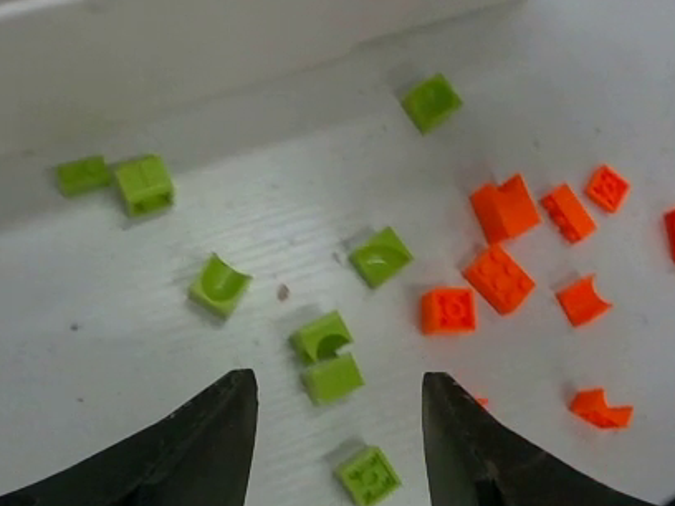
Next, the distance between point (207, 100) and point (465, 503). (Unit: millimeters)
Somewhere around 197 mm.
Where in the image do you see a lime green brick, and how far from the camera (in millimeters)?
(368, 475), 217 mm
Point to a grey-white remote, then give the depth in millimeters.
No grey-white remote in view, so I can't say.
How far back from the lens is point (646, 281) (millimeters)?
The camera is 272 mm from point (646, 281).
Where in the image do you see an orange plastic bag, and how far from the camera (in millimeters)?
I don't see any orange plastic bag in this image.
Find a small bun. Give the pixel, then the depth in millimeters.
I can't answer that: there isn't a small bun in the photo.
